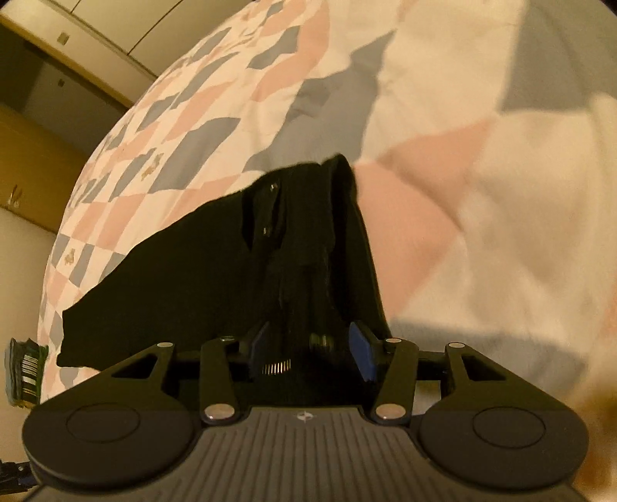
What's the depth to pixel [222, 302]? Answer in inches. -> I'd say 8.6 inches.
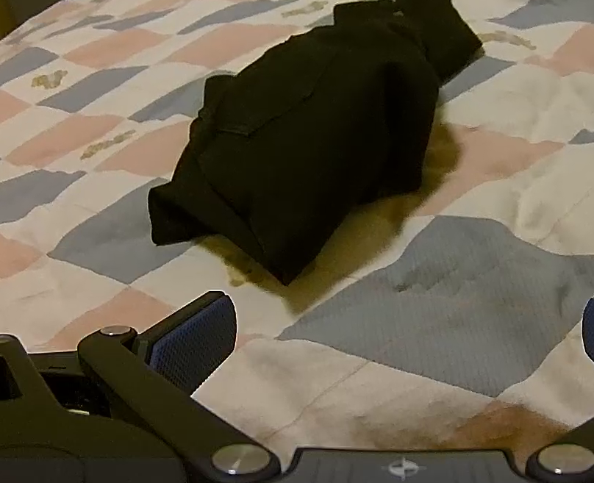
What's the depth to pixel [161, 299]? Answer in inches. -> I'd say 15.7 inches.
